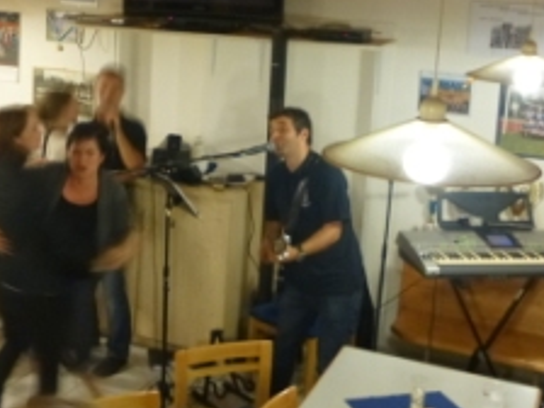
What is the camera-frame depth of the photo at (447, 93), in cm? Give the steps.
Edges: (417, 94), (471, 94)
True size parallel to the image plane: about 29.8 cm
Apparent size = 471 - 417 = 54 px
Focal length: about 910 px
Depth = focal length * true size / apparent size = 910 * 29.8 / 54 = 502.2 cm
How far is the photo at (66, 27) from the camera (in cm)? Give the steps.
Edges: (45, 32), (82, 32)
True size parallel to the image plane: about 24.9 cm
Apparent size = 82 - 45 = 37 px
Depth = focal length * true size / apparent size = 910 * 24.9 / 37 = 612.4 cm
